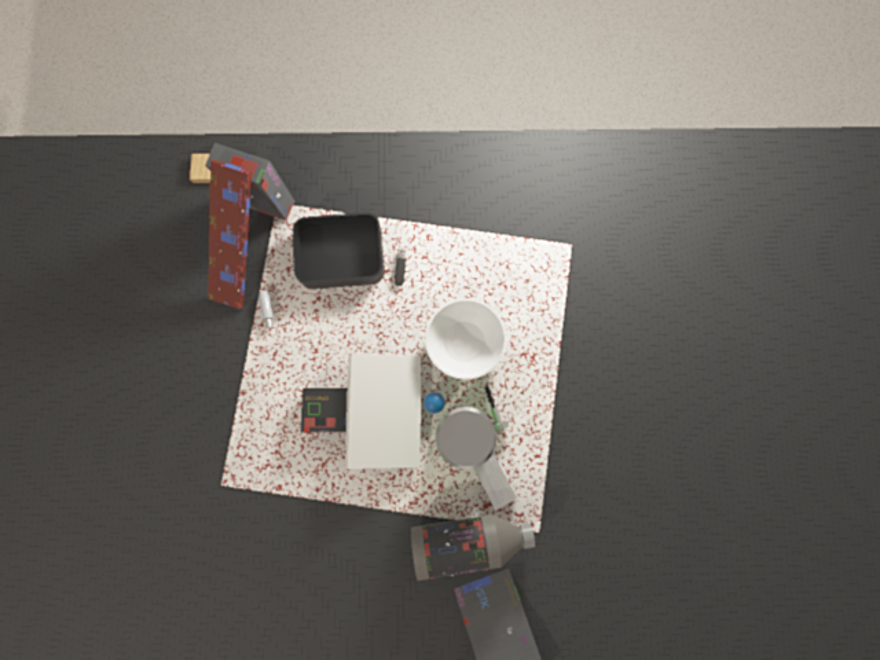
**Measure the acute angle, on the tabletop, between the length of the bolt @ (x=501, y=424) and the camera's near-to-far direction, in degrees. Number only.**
21

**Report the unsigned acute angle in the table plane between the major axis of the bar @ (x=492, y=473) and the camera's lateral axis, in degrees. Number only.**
63

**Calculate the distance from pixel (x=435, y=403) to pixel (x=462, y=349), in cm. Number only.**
8.9

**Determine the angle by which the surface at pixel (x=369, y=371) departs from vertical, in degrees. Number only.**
69

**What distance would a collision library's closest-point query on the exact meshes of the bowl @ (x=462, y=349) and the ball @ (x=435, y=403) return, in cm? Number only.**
3.2

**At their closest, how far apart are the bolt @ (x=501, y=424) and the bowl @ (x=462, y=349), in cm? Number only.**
2.1

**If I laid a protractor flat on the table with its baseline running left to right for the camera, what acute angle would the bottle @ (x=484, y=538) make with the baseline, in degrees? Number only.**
9

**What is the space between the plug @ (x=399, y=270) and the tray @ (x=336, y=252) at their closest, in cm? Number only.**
1.6

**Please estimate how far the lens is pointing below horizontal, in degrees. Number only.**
81

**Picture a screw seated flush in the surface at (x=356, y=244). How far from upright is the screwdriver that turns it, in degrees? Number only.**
0

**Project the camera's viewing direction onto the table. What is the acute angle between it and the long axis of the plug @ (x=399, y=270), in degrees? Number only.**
3

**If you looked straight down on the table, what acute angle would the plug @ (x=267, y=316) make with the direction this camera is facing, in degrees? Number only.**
15

